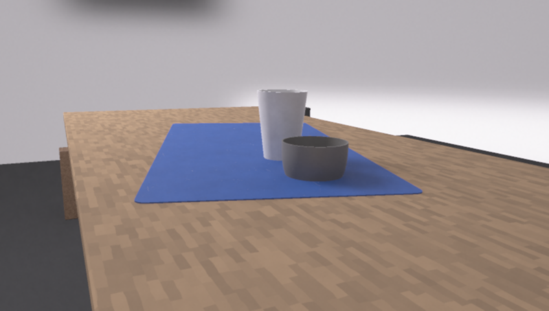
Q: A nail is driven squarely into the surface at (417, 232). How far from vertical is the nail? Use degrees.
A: 0
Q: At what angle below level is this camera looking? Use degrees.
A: 12
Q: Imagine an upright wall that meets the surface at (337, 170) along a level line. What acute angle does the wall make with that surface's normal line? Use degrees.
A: 80
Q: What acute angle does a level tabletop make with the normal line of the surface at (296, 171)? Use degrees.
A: 11
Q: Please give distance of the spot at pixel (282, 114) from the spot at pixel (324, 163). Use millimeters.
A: 146
